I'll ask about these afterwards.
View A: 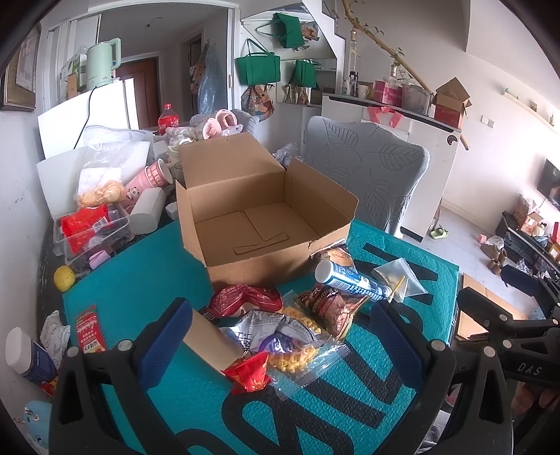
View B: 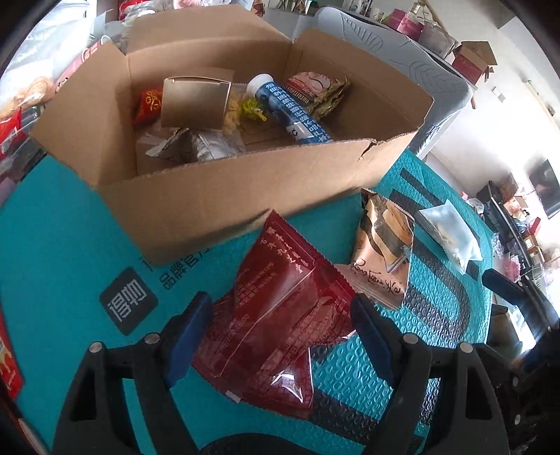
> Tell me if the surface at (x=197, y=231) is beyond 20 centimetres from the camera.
no
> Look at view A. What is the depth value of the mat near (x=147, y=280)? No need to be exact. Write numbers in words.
thirty-three centimetres
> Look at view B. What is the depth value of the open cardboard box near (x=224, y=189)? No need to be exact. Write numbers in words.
nine centimetres
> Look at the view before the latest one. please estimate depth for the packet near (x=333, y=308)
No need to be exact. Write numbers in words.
twenty-five centimetres
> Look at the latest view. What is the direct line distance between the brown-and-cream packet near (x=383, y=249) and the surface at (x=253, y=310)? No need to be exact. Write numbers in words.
eleven centimetres
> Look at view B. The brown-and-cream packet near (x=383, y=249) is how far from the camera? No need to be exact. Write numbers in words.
sixteen centimetres
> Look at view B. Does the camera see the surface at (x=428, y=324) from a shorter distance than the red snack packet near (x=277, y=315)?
no
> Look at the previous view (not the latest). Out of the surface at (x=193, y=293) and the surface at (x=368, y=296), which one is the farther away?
the surface at (x=193, y=293)
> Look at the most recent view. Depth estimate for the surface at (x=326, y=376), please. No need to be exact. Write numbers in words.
twelve centimetres
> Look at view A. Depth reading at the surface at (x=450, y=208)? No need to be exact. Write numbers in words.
two hundred three centimetres
